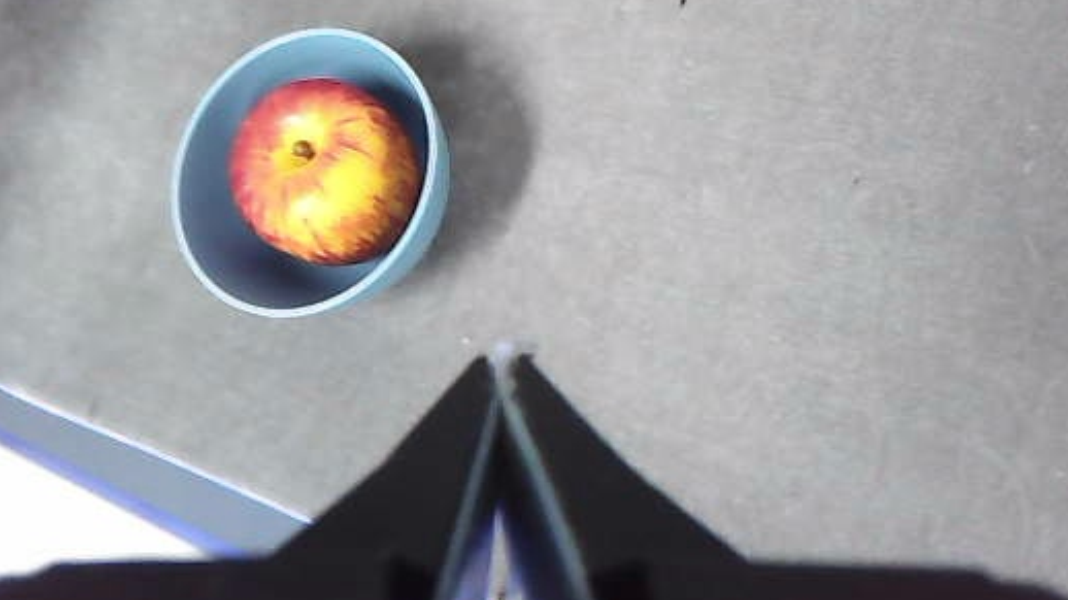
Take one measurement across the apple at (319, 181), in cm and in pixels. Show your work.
True size ≈ 7.2 cm
Edges: (285, 251), (365, 90)
Size in pixels = √((365 - 285)² + (251 - 90)²) = 180 px
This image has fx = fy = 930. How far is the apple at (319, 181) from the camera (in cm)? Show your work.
Distance = focal length × true size / size in pixels = 930 × 7.2 / 180 = 37.2 cm
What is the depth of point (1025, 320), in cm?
32.2
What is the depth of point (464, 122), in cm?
41.9
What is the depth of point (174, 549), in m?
0.415
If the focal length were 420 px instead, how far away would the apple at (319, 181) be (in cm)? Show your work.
Distance = focal length × true size / size in pixels = 420 × 7.2 / 180 = 16.8 cm
